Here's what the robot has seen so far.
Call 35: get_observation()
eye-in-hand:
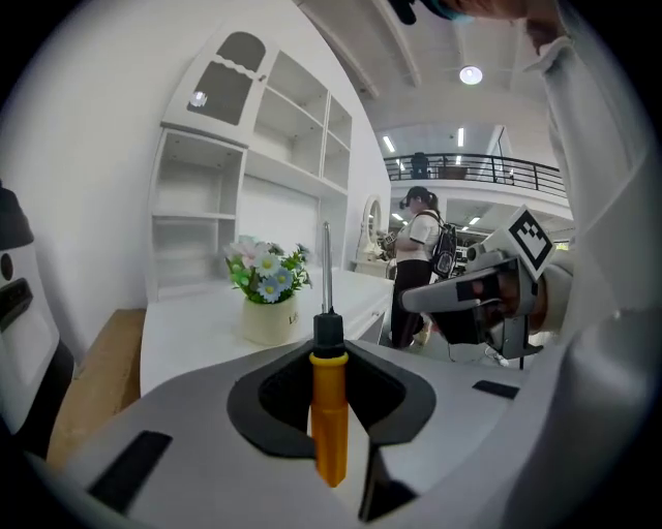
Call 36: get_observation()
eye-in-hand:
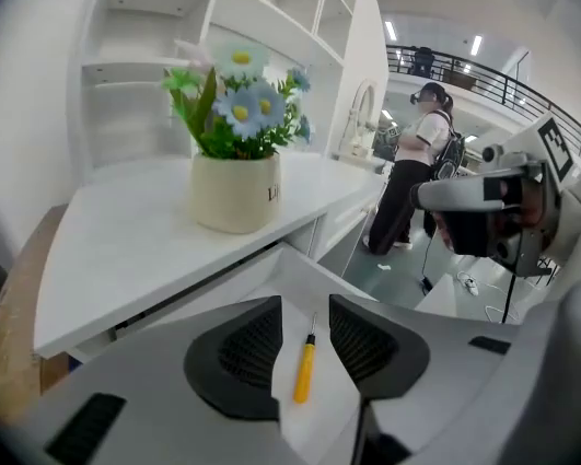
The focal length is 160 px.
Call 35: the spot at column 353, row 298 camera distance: 53.4 centimeters
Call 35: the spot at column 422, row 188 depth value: 110.5 centimeters
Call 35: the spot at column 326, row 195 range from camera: 101.7 centimeters
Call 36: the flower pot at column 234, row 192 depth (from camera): 15.2 centimeters
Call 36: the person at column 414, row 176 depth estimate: 91.8 centimeters
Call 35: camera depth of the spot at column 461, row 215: 379.5 centimeters
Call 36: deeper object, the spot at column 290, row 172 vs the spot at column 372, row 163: the spot at column 372, row 163
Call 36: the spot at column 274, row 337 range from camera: 10.5 centimeters
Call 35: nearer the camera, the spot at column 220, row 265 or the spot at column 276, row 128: the spot at column 220, row 265
